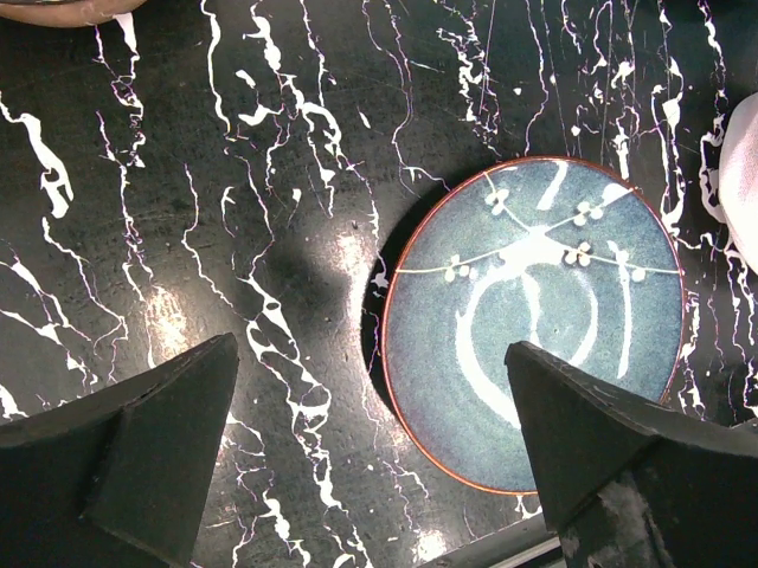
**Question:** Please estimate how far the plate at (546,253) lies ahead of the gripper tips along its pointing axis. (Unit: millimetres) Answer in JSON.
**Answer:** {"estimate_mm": 129}

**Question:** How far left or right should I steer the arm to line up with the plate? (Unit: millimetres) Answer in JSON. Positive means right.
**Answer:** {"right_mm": 108}

